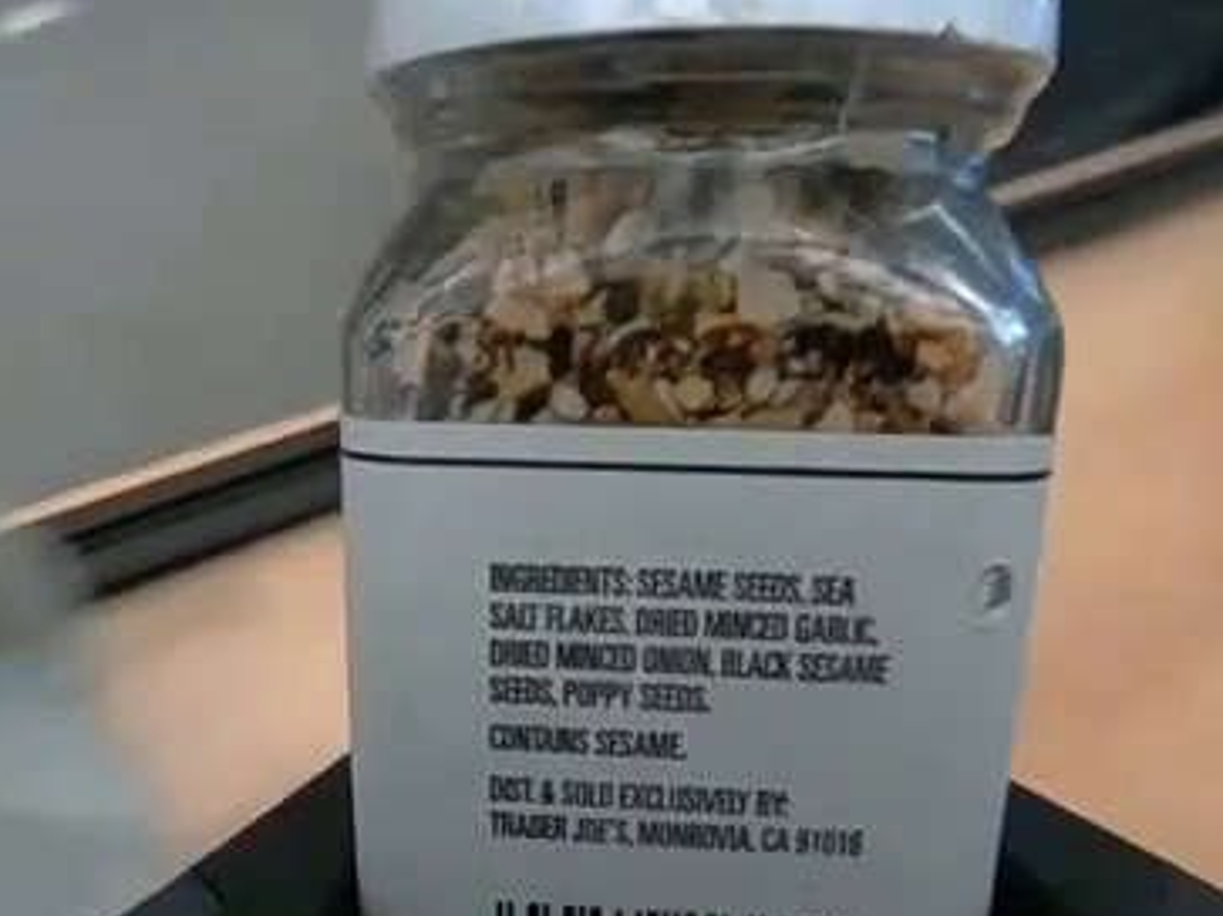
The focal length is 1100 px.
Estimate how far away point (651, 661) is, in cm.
6.8
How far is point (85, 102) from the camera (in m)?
0.310
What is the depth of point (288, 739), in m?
0.279
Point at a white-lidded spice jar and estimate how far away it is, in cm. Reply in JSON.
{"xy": [709, 348], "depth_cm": 6.4}
